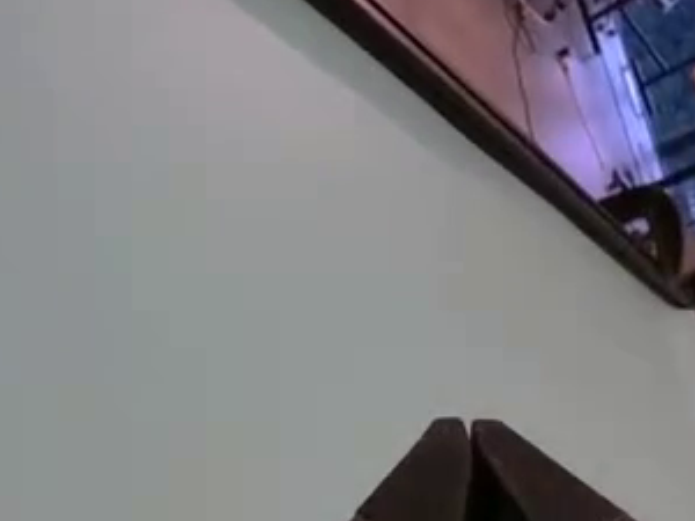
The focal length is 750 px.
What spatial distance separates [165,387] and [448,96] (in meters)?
0.28

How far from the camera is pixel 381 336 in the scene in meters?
0.28

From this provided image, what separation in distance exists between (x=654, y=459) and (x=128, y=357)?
42.3 cm

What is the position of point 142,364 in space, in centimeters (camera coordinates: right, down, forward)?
(-5.0, 2.6, 18.5)

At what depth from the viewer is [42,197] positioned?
0.598 ft

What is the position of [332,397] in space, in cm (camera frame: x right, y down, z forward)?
(-0.4, 4.4, 24.0)

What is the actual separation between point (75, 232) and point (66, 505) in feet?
0.21

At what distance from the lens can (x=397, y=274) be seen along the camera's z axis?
30.7 centimetres

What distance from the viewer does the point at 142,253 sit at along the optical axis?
0.20m

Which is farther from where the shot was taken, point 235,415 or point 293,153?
point 293,153

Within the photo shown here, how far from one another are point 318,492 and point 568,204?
15.16 inches

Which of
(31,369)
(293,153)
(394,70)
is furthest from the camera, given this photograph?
(394,70)

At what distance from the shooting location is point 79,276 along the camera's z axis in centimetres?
18.1

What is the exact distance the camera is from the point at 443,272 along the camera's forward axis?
34.2 centimetres

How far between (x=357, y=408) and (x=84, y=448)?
10.6cm

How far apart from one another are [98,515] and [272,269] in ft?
0.34

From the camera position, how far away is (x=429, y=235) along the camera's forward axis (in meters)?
0.35

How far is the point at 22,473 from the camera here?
14.9 cm

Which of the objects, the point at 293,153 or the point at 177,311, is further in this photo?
the point at 293,153

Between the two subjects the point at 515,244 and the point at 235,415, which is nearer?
the point at 235,415

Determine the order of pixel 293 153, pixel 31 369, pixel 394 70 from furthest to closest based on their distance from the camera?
pixel 394 70, pixel 293 153, pixel 31 369

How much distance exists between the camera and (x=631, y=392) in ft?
1.67

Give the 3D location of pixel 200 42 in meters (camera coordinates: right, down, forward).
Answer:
(-0.049, -0.073, 0.263)
